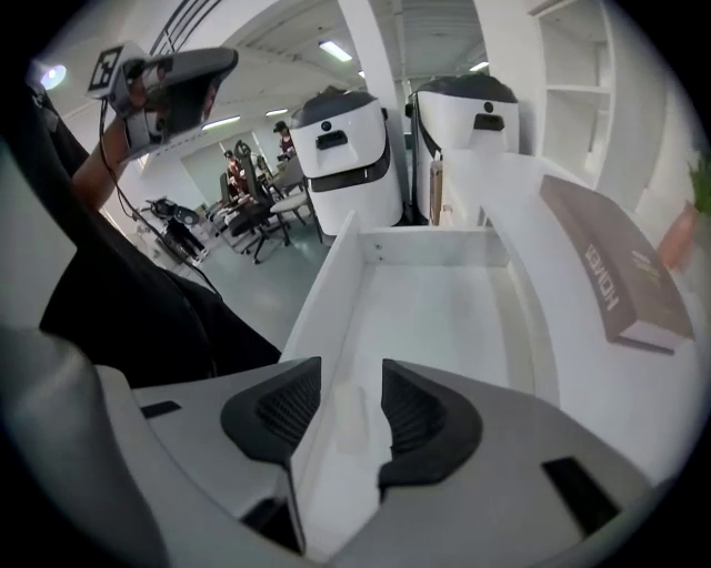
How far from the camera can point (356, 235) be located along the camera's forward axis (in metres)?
0.281

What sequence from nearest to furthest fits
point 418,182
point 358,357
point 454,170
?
point 358,357 < point 454,170 < point 418,182

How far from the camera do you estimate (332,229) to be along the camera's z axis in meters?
1.170

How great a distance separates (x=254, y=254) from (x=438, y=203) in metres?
2.201

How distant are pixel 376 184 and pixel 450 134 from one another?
47.8 cm

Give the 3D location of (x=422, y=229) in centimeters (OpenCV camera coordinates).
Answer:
(10.8, -7.9, 24.9)

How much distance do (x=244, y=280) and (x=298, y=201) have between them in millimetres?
1212

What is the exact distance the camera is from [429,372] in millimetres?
71

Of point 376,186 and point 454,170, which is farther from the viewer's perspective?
point 376,186

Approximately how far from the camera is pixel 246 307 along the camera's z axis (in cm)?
159.3

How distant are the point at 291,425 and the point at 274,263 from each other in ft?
6.845

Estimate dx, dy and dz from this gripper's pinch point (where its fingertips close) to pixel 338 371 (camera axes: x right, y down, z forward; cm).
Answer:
(-1.5, 7.3, 10.5)

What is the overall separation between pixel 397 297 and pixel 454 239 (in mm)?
132

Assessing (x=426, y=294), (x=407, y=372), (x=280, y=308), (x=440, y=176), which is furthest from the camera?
(x=280, y=308)

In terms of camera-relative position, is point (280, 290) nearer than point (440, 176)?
No

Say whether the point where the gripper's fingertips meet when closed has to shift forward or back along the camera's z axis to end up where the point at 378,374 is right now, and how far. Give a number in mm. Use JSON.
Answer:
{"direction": "forward", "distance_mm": 91}

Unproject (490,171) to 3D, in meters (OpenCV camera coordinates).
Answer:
(0.318, -0.252, 0.287)

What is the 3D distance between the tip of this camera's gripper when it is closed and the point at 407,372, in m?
0.046

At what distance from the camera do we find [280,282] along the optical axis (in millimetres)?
1679

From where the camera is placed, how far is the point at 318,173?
88.0 centimetres

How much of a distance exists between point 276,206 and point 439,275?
5.781ft

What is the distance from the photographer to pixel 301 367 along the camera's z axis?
80mm

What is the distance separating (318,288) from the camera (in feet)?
0.614

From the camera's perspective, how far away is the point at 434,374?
6.8cm

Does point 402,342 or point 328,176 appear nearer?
point 402,342

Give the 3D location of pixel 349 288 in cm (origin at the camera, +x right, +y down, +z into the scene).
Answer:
(-0.7, 1.5, 25.8)

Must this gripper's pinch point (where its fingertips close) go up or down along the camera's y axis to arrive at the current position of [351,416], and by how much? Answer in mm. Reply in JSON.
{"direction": "down", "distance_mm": 113}
